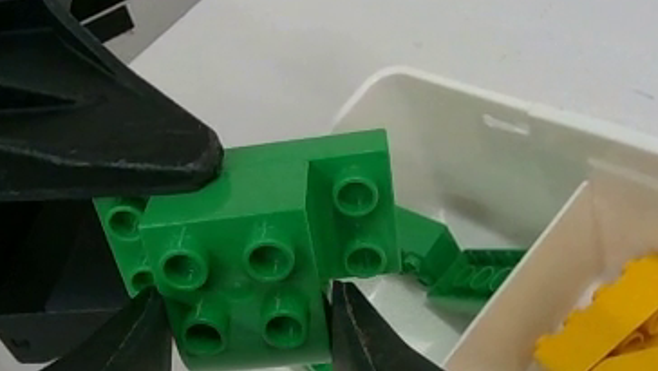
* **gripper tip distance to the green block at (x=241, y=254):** 2 cm
